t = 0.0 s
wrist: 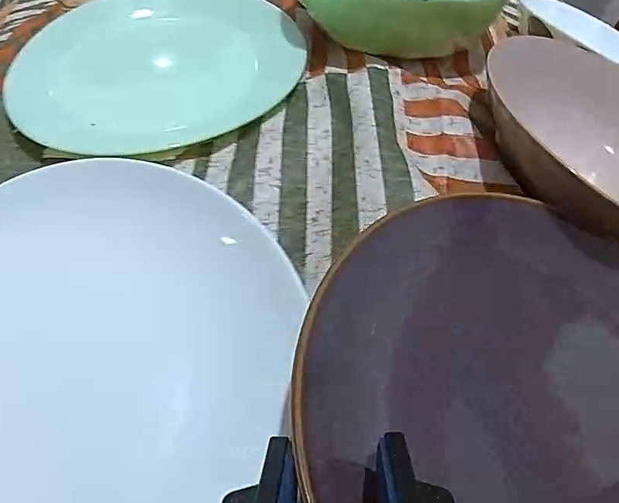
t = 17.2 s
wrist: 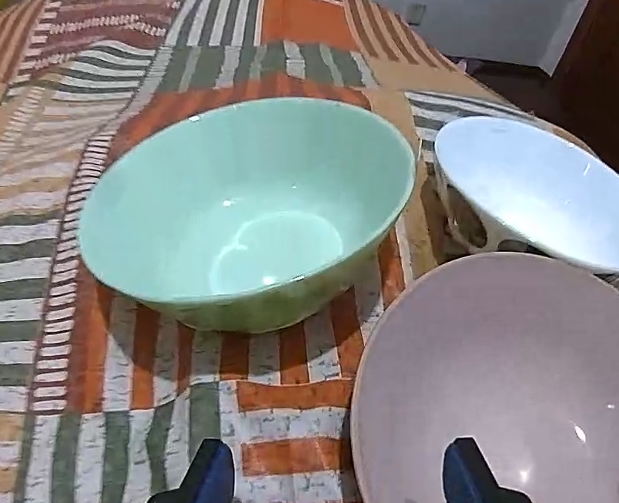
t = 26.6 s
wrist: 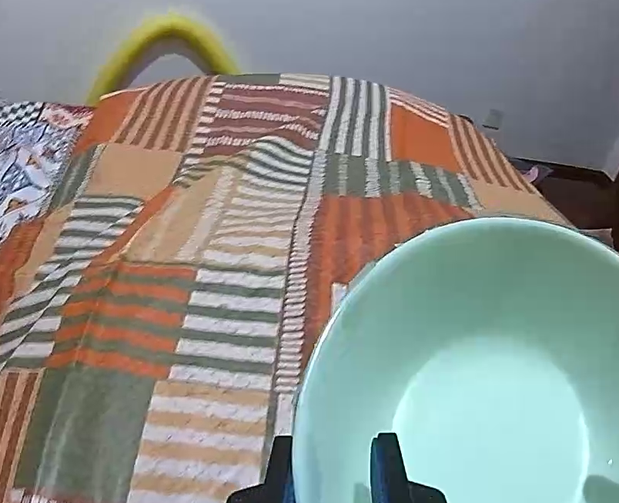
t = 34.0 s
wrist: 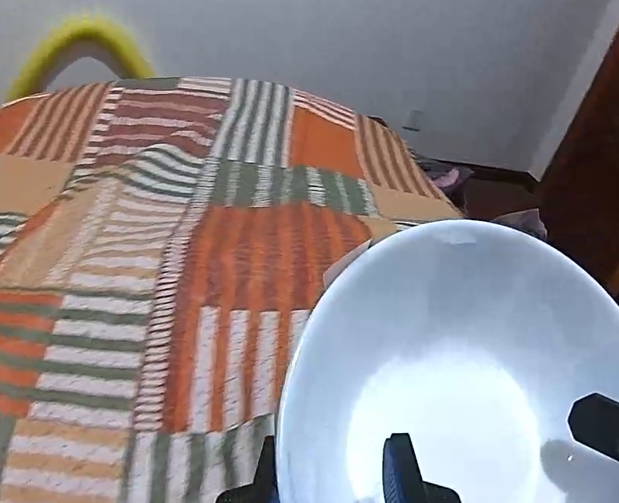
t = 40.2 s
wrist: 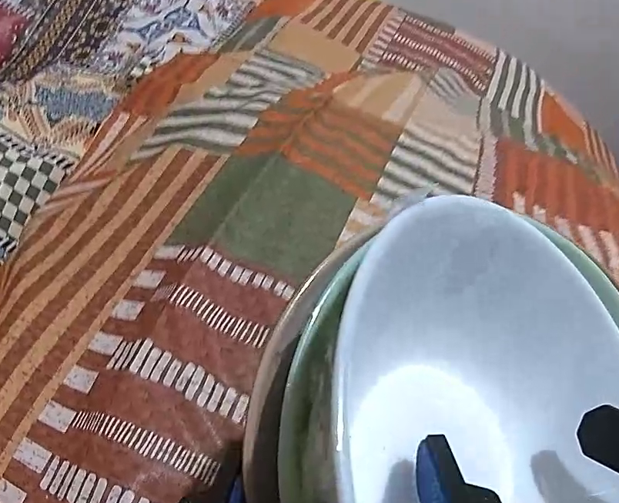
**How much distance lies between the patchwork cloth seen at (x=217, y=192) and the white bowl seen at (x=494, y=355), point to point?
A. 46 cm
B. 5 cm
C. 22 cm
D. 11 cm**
C.

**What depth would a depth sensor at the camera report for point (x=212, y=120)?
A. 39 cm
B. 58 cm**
A.

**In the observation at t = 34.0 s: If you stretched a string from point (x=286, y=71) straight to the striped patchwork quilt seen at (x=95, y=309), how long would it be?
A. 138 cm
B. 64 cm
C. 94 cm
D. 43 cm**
A.

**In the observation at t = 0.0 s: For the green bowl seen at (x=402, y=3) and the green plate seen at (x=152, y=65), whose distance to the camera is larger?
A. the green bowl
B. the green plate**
B.

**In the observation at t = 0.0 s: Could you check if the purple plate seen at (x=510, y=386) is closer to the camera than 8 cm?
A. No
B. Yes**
A.

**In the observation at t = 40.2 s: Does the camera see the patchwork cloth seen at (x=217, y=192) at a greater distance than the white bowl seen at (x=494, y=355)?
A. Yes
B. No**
A.

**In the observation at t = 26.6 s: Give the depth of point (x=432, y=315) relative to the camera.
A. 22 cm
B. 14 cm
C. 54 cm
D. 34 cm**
B.

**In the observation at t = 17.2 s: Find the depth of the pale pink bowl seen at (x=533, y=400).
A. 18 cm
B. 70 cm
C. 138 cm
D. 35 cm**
A.

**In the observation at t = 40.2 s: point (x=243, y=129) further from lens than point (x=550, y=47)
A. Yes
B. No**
B.

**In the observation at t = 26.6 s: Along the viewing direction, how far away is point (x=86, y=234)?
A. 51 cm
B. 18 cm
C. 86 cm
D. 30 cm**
A.

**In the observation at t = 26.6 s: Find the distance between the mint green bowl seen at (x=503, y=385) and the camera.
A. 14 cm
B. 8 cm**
A.

